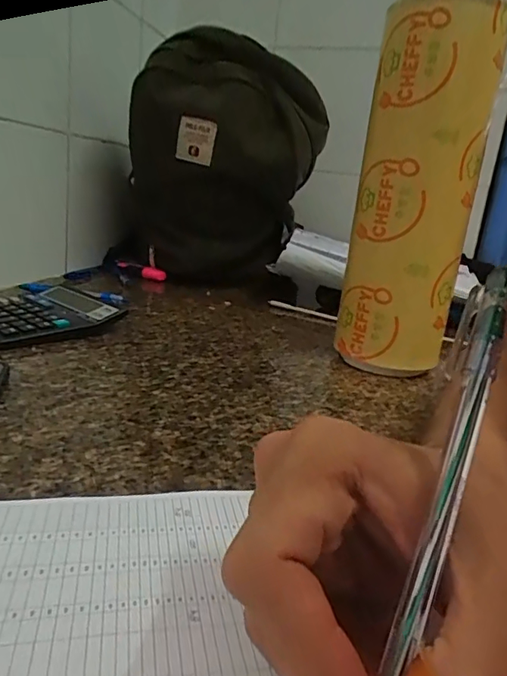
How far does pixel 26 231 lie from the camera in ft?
3.211

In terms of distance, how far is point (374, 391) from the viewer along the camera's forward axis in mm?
435

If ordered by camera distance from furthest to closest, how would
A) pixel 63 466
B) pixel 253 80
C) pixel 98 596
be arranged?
pixel 253 80 > pixel 63 466 > pixel 98 596

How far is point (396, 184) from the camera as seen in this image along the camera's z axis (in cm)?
43.5

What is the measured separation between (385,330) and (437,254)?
0.080 m

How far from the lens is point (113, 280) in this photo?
73.2 centimetres

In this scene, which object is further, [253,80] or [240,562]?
[253,80]

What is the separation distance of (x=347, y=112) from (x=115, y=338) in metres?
0.597

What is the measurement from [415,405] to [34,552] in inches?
12.10

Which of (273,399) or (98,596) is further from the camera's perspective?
(273,399)

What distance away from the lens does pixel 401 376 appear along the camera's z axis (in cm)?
47.4

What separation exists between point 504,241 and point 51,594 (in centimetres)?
86.2

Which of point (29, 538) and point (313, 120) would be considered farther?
point (313, 120)

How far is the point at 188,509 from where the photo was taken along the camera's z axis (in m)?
0.228

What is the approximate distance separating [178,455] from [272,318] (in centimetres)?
37.0

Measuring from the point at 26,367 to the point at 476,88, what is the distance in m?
0.422

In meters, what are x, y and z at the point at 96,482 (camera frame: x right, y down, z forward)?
(-0.081, 0.074, 0.262)

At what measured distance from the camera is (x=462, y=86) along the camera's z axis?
40.9 centimetres

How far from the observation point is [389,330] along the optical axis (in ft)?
1.518

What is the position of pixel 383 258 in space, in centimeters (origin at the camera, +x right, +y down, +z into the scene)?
(11.5, -7.1, 45.3)

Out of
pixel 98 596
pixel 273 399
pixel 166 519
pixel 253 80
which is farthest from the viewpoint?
pixel 253 80

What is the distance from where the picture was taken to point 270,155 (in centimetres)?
80.2

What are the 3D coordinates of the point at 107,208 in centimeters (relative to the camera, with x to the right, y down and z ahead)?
(-26.6, -23.6, 92.5)
